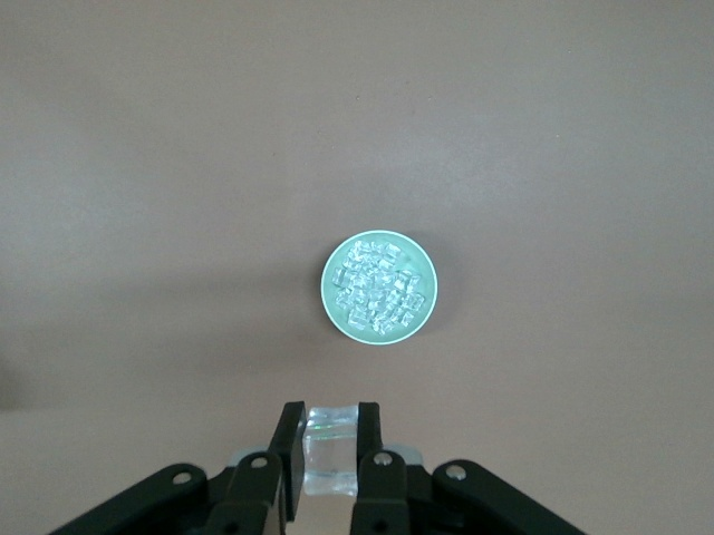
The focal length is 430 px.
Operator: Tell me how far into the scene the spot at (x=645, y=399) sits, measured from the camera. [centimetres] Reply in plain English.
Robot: Its depth is about 56 centimetres.
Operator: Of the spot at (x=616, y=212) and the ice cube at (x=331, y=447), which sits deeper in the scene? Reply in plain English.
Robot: The spot at (x=616, y=212) is farther.
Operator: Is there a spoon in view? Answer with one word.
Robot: No
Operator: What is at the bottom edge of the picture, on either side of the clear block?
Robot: Those are the black jaws of your gripper.
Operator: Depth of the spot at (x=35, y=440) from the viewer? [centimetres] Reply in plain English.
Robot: I'd estimate 59 centimetres.
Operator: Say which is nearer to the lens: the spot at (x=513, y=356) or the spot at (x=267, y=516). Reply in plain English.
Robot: Should be the spot at (x=267, y=516).
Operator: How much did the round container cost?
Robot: I can't tell its price from the photo.
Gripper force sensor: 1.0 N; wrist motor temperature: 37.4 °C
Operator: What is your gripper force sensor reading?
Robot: 1.0 N
